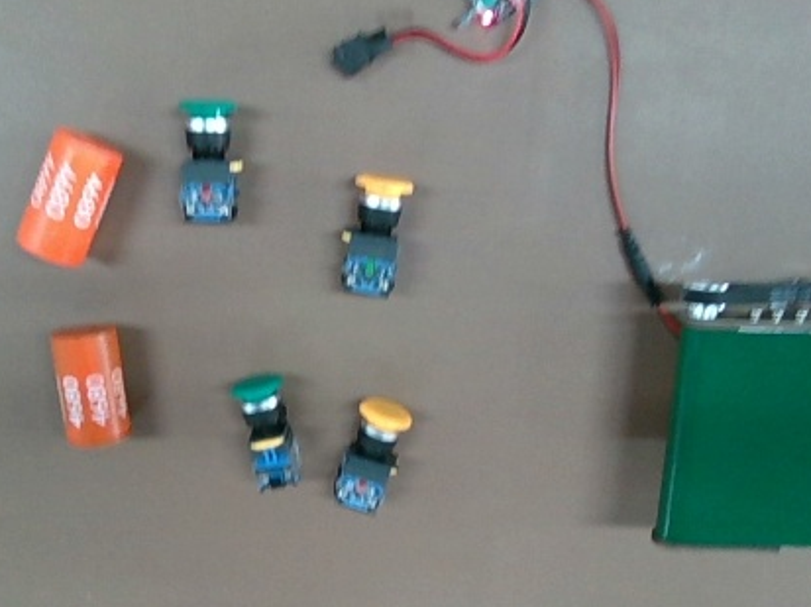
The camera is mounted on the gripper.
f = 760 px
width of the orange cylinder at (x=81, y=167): 4.6cm
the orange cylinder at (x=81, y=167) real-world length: 8.6cm
